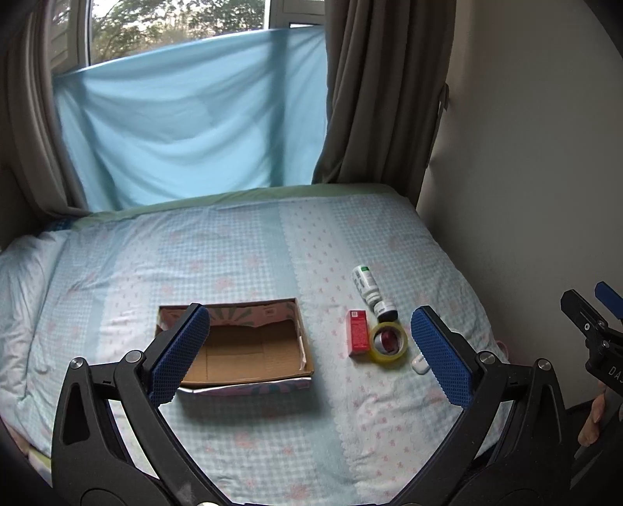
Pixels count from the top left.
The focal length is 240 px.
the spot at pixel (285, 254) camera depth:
68.7 cm.
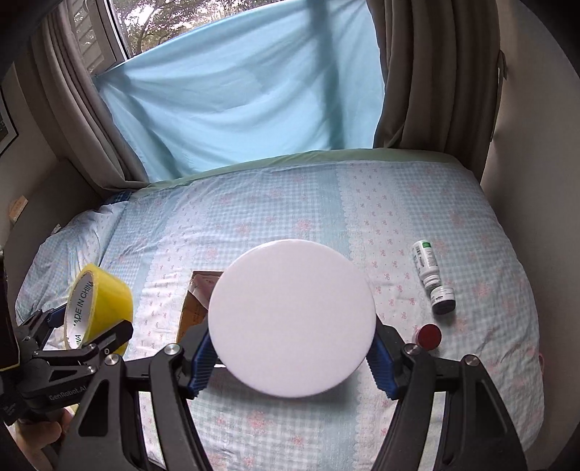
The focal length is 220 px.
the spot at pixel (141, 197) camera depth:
85.2 cm.
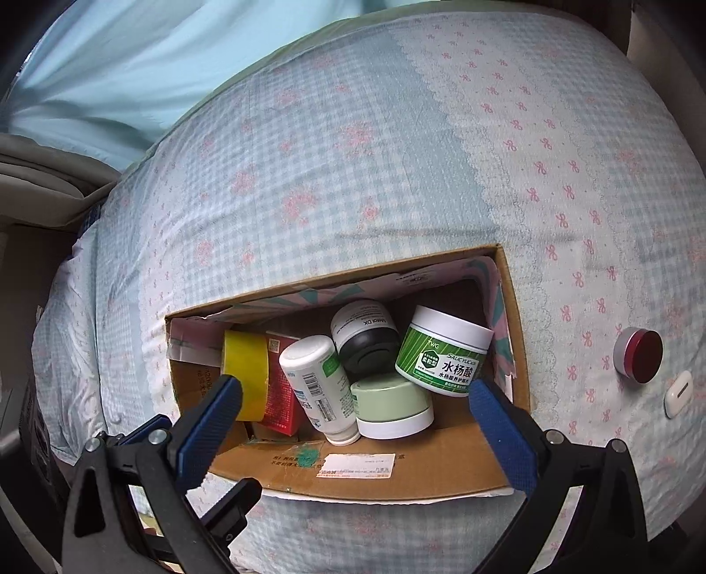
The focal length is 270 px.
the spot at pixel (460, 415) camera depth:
22.3 cm.
